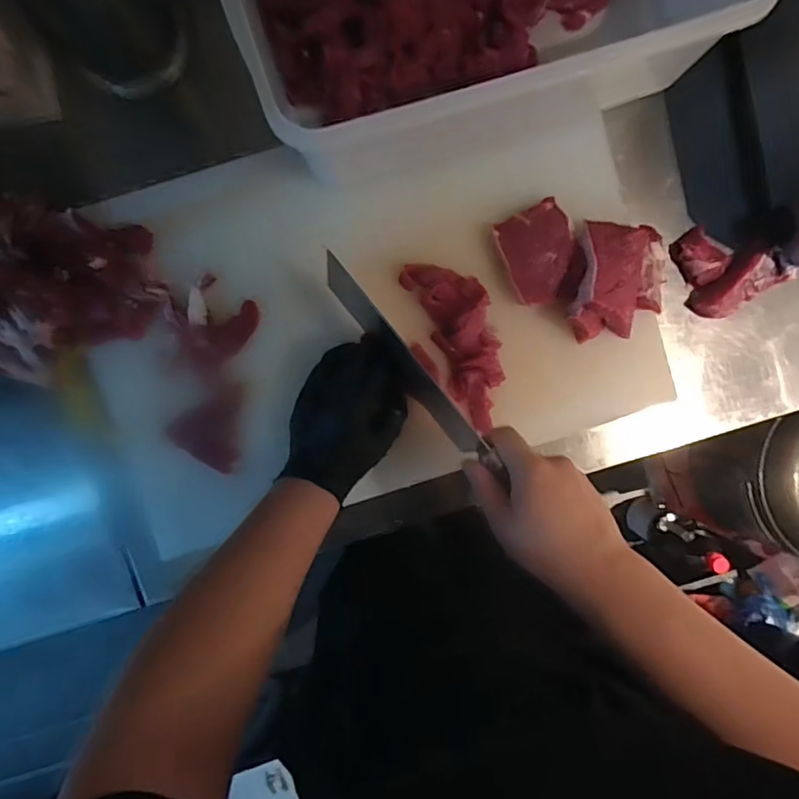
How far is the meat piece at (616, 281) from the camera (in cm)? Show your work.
Edges: (616, 223), (616, 336)
Real span ≈ 10.3 cm
Span in the image = 336 − 223 = 113 px
Focal length ≈ 540 px
Distance = focal length × real span ÷ span in the image = 540 × 10.3 ÷ 113 = 49.2 cm
